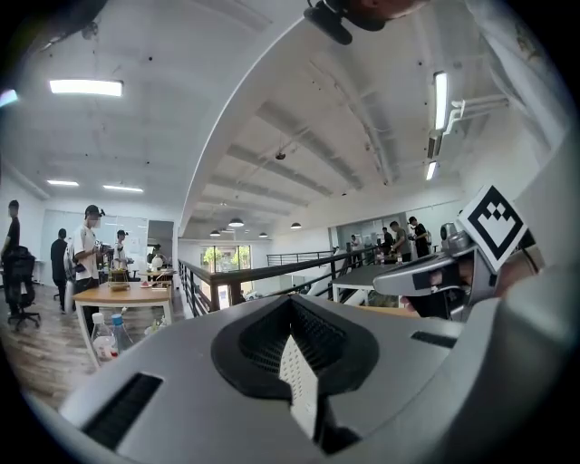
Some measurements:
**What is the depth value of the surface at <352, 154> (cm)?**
It's roughly 337 centimeters from the lens.

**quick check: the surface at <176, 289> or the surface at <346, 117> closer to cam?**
Pretty sure it's the surface at <346, 117>.

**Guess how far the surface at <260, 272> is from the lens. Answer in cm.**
Approximately 98 centimeters.

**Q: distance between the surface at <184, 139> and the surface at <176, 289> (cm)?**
~448 centimeters

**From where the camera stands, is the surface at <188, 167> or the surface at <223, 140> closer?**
The surface at <223, 140> is closer.

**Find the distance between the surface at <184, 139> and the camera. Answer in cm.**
Somewhere near 227 centimeters.

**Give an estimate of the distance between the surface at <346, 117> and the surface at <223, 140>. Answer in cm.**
I'd say 250 centimeters.

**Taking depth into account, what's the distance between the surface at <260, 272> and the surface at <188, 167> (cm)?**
About 405 centimeters, straight-line.

